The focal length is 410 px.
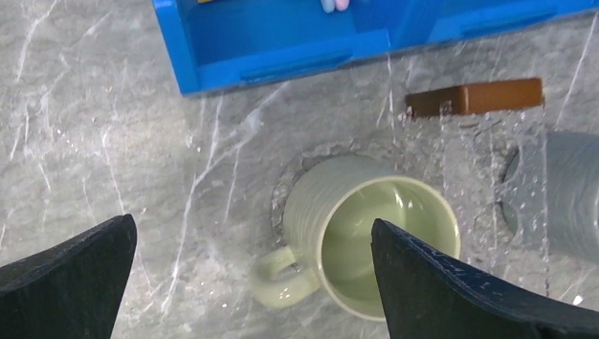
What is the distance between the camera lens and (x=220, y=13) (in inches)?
11.86

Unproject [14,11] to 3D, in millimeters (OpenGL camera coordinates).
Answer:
(-199, 110, -275)

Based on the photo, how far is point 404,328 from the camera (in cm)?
11.5

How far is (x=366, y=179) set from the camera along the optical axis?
24.6cm

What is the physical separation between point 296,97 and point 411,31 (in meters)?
0.098

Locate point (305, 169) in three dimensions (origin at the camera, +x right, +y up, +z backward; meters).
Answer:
(0.004, -0.001, -0.328)

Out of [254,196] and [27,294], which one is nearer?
[27,294]

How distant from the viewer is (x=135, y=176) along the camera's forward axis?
302 millimetres

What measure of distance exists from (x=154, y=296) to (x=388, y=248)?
24.2 centimetres

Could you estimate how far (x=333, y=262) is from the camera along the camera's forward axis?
1.096ft

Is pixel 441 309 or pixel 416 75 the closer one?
pixel 441 309

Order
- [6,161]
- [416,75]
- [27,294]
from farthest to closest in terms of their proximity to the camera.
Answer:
[416,75]
[6,161]
[27,294]

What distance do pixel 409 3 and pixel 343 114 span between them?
105 mm

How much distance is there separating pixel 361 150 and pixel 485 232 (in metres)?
0.109

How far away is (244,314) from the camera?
32.9cm

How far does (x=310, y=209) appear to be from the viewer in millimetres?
264

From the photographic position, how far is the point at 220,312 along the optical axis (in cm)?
32.5

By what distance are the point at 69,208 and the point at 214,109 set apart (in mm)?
131

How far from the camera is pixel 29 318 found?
0.080 m

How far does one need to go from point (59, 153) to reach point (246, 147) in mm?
137

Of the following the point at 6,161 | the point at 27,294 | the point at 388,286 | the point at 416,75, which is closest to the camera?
the point at 27,294

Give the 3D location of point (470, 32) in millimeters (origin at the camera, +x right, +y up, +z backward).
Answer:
(119, 96, -299)

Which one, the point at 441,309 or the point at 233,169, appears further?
the point at 233,169
